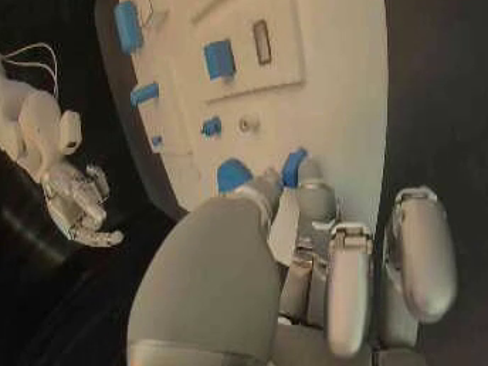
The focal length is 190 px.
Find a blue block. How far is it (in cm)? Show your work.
Pixel: (217, 54)
Edges: (215, 41), (222, 76)
Span in pixels = √((222 - 215)² + (76 - 41)²) = 36 px
Physical span ≈ 2.4 cm
Depth = focal length · physical span / span in pixels = 190 · 2.4 / 36 = 12.7 cm
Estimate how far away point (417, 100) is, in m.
0.084
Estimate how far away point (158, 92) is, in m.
0.225
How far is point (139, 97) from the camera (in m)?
0.203
